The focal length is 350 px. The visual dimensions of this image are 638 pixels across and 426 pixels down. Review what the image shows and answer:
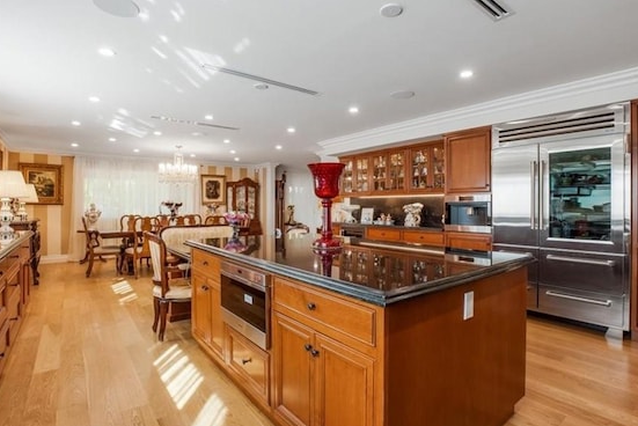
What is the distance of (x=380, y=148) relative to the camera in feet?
19.0

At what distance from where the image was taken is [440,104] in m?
4.12

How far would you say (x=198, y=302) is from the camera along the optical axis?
282 cm

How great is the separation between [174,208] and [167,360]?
389 centimetres

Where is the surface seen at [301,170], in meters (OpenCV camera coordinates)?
(-0.56, -1.38, 11.41)

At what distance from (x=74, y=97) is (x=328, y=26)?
3.19m

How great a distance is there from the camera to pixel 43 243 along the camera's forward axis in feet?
24.6

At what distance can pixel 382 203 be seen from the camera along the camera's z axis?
6353 millimetres

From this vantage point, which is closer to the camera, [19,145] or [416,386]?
[416,386]

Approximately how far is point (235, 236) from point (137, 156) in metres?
6.59

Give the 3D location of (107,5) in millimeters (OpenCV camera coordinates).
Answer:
(-1277, -1254, 2125)

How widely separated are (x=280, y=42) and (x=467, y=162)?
110 inches

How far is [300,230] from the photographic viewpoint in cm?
400

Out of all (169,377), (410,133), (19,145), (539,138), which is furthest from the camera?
(19,145)

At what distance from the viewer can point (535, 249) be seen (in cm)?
370

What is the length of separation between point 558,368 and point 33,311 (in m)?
5.12

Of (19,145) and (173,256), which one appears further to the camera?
(19,145)

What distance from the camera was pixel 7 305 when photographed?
107 inches

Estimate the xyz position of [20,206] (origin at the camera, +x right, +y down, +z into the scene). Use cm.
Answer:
(-491, -11, 587)

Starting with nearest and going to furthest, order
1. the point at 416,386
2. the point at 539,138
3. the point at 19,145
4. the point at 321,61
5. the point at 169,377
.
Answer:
the point at 416,386 < the point at 169,377 < the point at 321,61 < the point at 539,138 < the point at 19,145

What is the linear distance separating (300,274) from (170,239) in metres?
2.95

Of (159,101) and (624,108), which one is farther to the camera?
(159,101)

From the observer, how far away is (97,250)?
6.05 m
